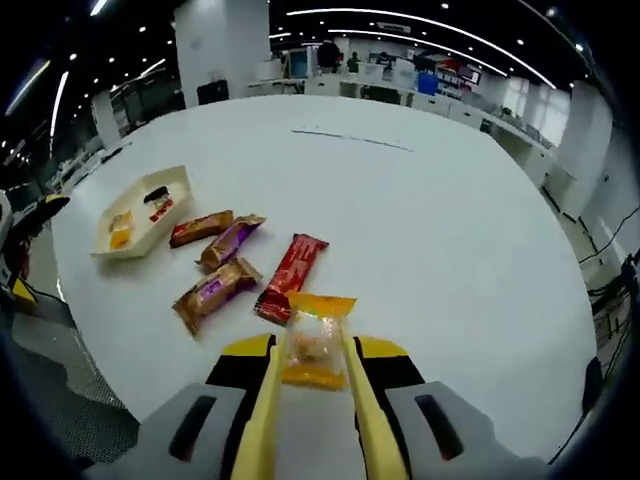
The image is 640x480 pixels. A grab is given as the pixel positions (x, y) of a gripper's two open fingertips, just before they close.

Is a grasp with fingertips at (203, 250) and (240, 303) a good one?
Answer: Yes

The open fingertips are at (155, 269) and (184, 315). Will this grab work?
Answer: No

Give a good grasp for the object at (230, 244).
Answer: [[196, 256], [248, 298]]

